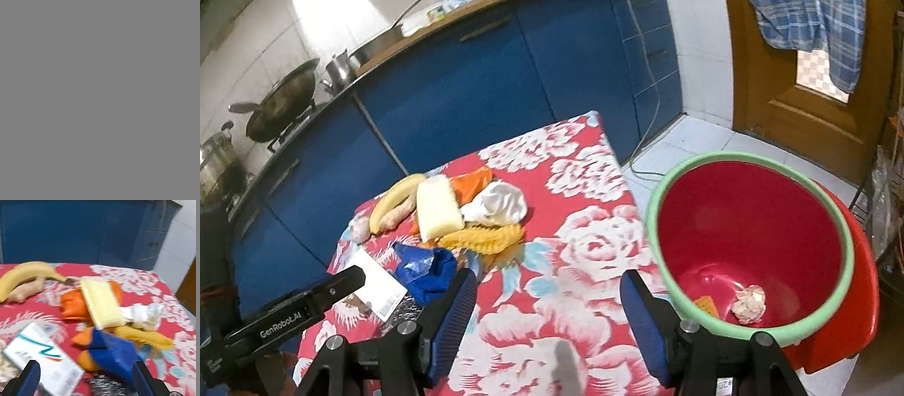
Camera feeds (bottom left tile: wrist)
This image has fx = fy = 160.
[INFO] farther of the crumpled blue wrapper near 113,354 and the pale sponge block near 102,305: pale sponge block
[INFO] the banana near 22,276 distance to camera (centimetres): 30.1
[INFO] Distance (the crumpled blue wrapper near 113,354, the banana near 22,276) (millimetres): 237
